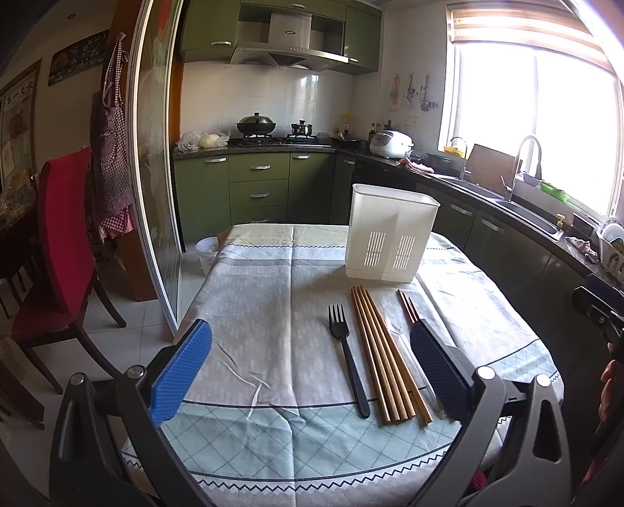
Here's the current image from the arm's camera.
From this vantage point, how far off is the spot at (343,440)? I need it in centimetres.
About 18.6 centimetres
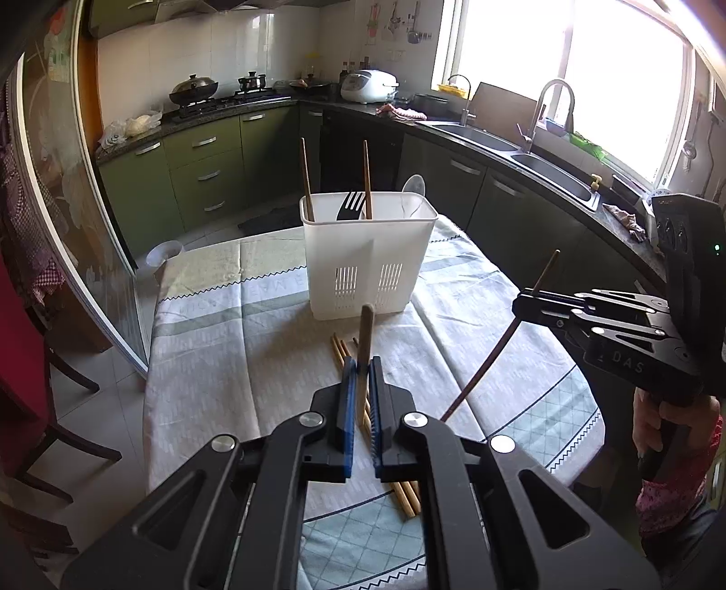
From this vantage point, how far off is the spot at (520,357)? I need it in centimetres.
About 36.0 centimetres
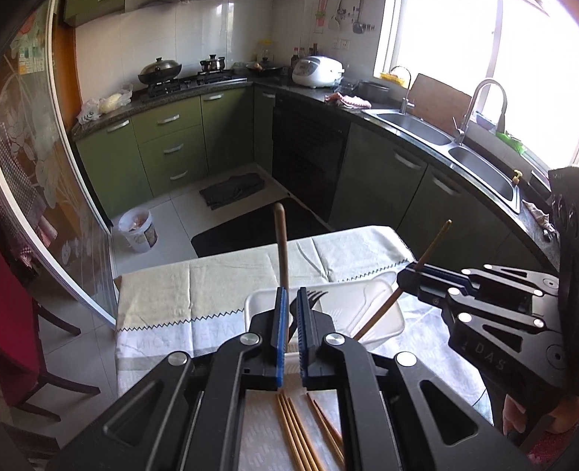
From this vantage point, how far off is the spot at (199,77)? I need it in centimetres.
About 132.1 centimetres
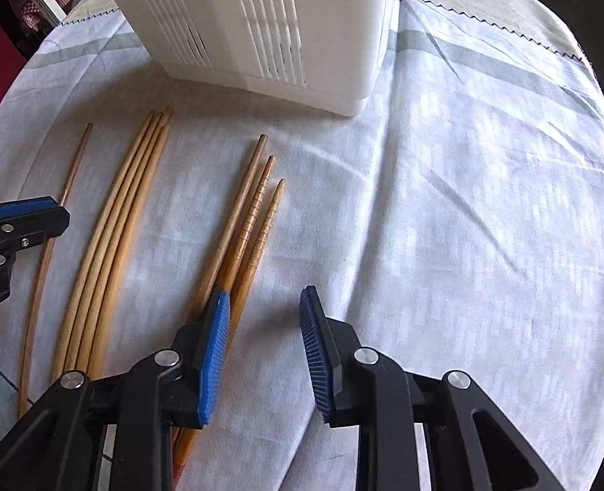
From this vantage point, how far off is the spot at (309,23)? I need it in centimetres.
About 9.8 centimetres
